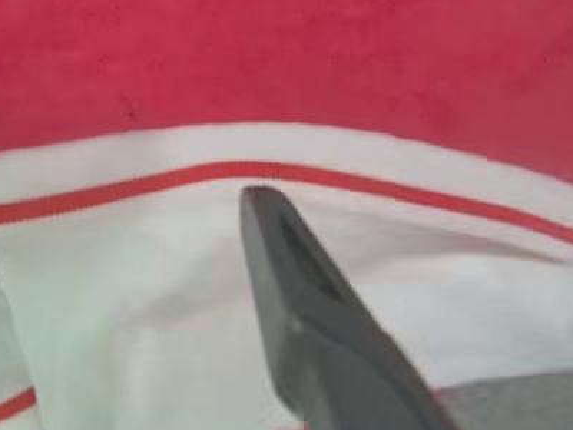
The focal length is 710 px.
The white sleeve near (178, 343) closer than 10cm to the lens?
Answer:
No
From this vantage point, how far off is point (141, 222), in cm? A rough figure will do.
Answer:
16cm
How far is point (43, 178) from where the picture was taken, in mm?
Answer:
150mm
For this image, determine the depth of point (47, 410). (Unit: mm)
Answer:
150mm
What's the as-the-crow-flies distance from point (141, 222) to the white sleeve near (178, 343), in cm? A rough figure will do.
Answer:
3cm
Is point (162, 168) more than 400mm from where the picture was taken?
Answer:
No
